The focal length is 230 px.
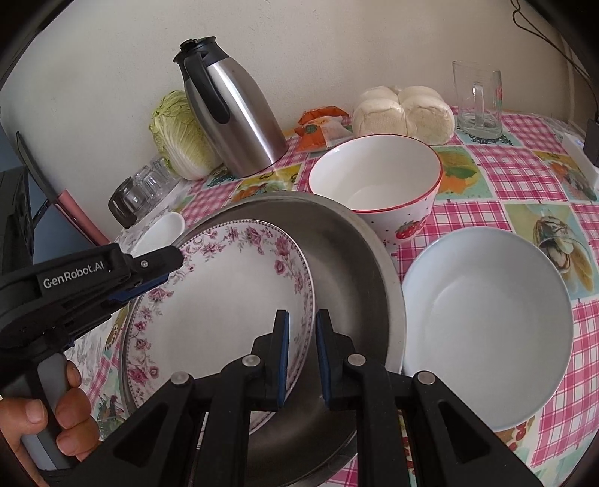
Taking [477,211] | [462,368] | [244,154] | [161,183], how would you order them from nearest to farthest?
1. [462,368]
2. [477,211]
3. [244,154]
4. [161,183]

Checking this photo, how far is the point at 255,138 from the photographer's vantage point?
344mm

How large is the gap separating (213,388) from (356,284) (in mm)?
92

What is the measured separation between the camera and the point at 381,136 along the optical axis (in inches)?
7.59

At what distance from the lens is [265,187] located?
33.1 centimetres

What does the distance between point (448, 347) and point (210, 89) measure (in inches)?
14.39

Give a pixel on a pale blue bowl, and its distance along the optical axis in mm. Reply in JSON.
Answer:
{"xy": [487, 330], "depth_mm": 98}

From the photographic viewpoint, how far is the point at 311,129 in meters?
0.312

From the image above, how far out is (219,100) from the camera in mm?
244

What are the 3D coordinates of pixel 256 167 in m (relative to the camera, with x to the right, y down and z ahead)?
(-0.073, -0.158, 0.377)

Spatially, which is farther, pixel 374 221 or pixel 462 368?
pixel 374 221

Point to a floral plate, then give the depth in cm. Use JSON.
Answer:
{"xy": [232, 292], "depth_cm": 18.2}

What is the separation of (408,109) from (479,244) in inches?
8.49

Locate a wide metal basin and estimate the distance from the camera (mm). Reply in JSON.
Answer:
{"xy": [344, 270], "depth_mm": 138}

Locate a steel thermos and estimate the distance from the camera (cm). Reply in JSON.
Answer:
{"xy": [236, 116], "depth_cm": 30.8}

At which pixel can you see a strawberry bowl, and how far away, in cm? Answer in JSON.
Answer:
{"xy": [374, 187], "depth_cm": 22.7}

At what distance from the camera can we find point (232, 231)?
18.9 centimetres

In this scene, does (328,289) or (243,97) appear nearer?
(328,289)

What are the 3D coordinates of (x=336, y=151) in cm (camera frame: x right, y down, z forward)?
(3.8, -10.5, 20.7)

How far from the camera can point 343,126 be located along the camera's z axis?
0.310m

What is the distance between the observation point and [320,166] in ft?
0.664

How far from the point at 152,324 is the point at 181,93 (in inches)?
16.71

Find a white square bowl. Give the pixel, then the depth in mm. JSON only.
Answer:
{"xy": [161, 229], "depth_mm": 281}
